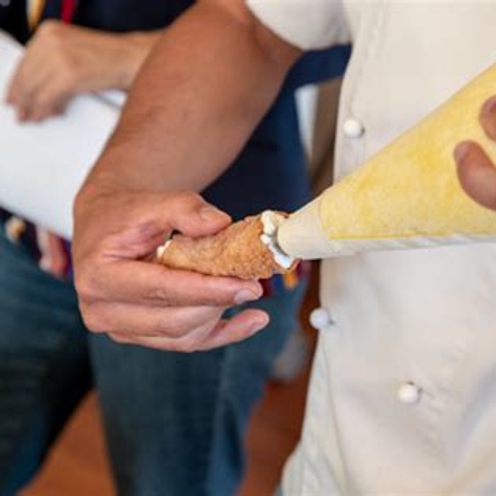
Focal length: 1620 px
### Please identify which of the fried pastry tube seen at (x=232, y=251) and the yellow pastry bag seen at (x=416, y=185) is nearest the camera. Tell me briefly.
Should be the yellow pastry bag.

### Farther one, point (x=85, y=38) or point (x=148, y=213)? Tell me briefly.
Point (x=85, y=38) is the more distant one.

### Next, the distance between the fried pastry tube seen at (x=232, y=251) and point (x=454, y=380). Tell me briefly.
It comes to 0.27 meters.

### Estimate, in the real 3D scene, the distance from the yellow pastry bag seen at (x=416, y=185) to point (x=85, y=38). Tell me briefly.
Estimated: 0.85 meters.

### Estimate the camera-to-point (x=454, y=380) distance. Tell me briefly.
1.40 meters, roughly.

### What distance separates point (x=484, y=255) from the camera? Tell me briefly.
Looks like 1.37 meters.

